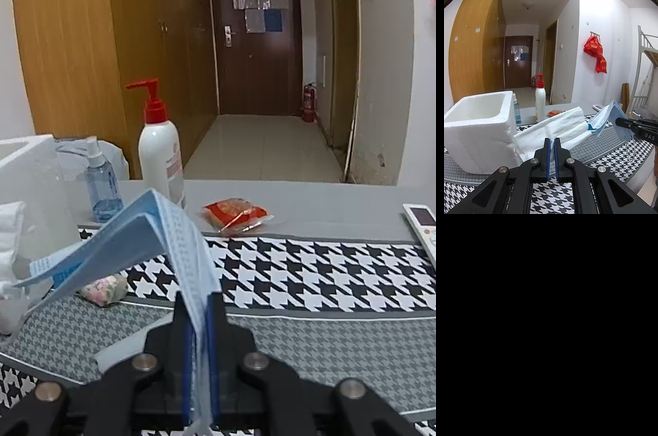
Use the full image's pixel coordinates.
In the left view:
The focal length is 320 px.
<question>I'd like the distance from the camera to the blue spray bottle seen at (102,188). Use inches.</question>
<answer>The blue spray bottle seen at (102,188) sits about 17.3 inches away.</answer>
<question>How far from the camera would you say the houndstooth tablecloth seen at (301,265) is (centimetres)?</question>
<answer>Around 34.6 centimetres.</answer>
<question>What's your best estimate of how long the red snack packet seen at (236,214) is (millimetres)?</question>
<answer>It's 80 millimetres long.</answer>
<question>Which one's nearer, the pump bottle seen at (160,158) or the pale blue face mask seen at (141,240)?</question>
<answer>Going with the pale blue face mask.</answer>
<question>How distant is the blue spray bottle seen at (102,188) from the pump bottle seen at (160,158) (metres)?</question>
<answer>My estimate is 0.125 metres.</answer>
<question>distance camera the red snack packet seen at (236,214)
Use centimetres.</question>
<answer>40.6 centimetres.</answer>
